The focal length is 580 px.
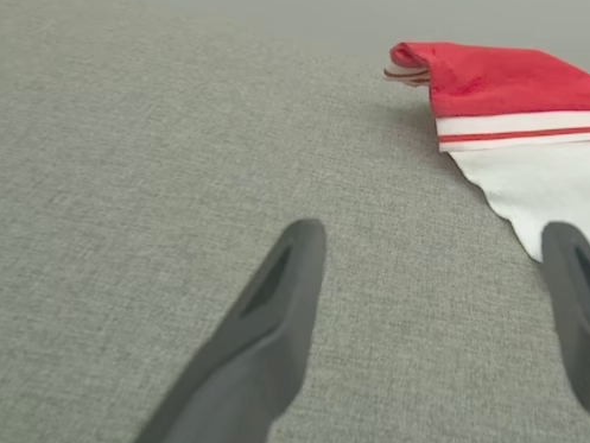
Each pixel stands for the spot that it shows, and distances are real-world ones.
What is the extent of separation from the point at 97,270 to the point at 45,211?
0.04m

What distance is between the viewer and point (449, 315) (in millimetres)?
210

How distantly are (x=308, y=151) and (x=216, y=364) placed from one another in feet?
0.70

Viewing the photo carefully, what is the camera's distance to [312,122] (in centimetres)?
30.8

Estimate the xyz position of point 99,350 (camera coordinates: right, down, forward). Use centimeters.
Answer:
(-5.7, 3.9, 19.8)

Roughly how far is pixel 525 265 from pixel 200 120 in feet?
0.56

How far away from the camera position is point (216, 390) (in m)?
0.08

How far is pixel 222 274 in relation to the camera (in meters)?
0.22

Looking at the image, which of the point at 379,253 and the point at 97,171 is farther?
the point at 97,171

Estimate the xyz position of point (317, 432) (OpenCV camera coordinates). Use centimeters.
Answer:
(0.7, 6.2, 17.7)

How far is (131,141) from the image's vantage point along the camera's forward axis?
0.922ft

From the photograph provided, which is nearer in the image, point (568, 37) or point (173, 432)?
point (173, 432)

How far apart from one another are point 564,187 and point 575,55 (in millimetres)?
478

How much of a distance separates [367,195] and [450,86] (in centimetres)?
6.8

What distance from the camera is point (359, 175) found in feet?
0.90

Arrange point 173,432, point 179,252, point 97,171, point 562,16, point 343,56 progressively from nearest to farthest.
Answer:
1. point 173,432
2. point 179,252
3. point 97,171
4. point 343,56
5. point 562,16

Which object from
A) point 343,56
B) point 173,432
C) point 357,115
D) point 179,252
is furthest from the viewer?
point 343,56

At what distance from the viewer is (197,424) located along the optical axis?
7.2 cm

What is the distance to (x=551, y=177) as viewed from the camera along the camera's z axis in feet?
0.81

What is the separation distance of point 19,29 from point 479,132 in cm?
26.5

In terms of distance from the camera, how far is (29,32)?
0.37 m

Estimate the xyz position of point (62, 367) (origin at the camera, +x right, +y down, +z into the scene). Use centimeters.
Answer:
(-6.6, 4.3, 19.3)
